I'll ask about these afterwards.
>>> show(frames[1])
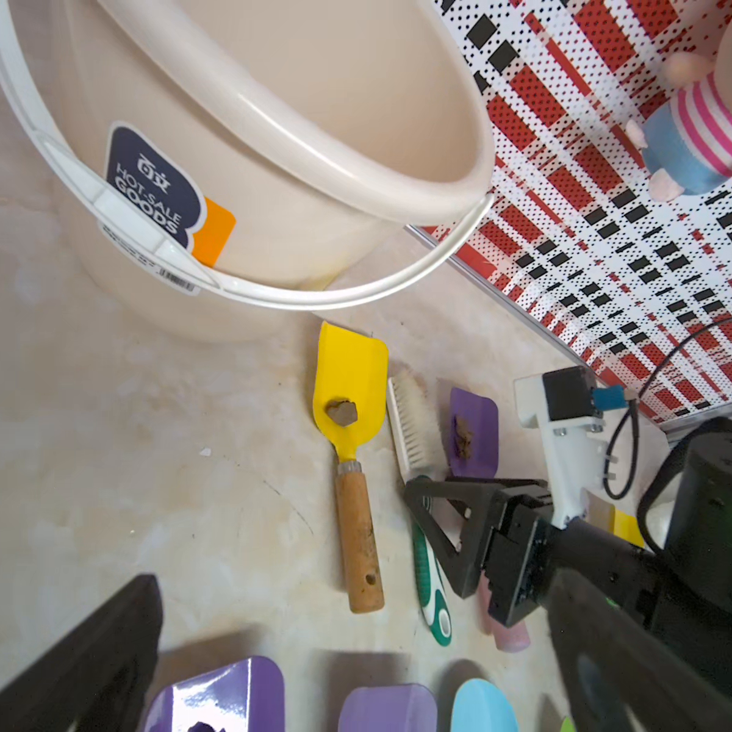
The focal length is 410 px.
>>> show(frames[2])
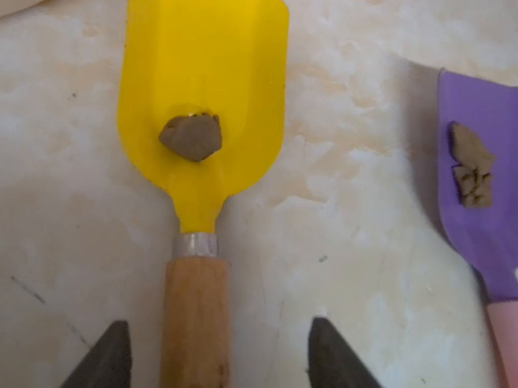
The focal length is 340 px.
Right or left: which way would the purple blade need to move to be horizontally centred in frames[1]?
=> right
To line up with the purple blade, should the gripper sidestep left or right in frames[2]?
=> right
